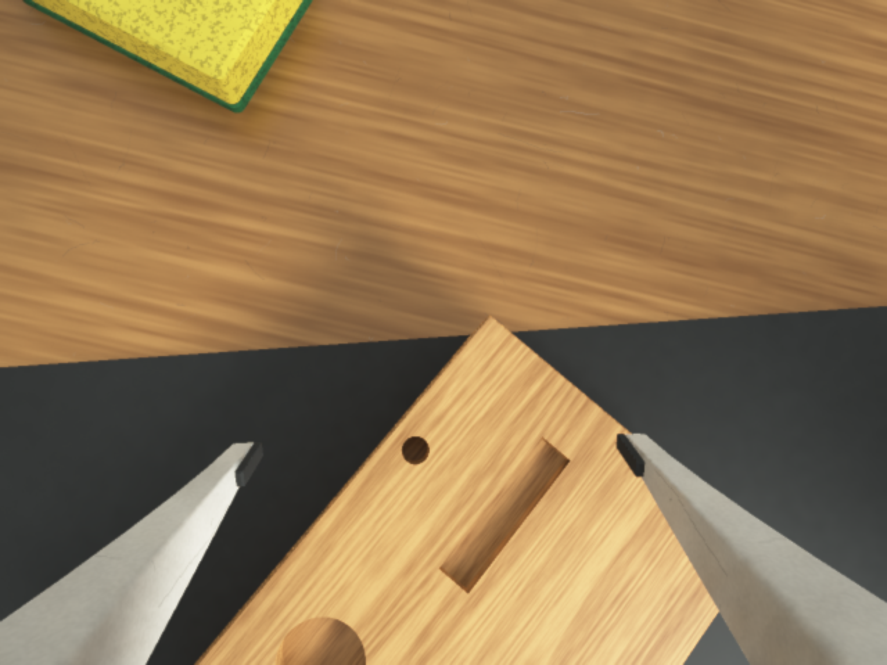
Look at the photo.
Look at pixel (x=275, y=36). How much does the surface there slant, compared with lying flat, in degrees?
About 89 degrees.
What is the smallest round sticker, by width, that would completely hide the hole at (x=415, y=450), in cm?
About 0.9 cm.
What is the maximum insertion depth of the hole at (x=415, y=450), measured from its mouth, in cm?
About 1.4 cm.
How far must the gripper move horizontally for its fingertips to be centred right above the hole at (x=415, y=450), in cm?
About 0.6 cm.
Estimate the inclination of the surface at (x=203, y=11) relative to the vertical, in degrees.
About 90 degrees.
